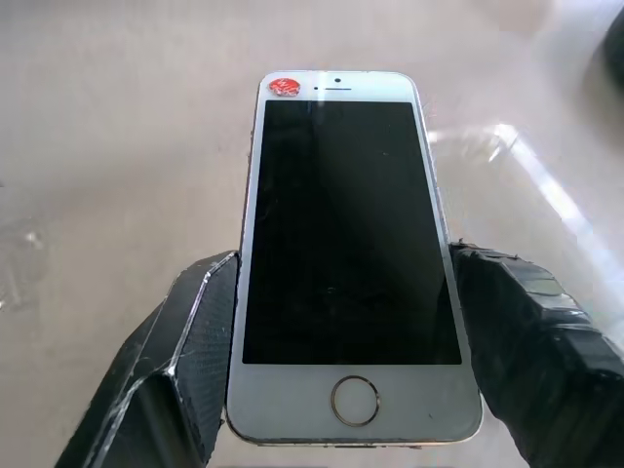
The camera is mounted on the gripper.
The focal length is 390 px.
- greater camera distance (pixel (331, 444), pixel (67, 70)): pixel (67, 70)
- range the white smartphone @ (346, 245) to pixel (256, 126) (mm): 52
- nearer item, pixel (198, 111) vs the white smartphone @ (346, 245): white smartphone @ (346, 245)
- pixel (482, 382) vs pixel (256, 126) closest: pixel (482, 382)
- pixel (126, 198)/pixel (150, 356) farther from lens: pixel (126, 198)
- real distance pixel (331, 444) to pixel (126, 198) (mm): 142
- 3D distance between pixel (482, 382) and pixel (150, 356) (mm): 65
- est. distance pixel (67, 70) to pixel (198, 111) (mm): 89
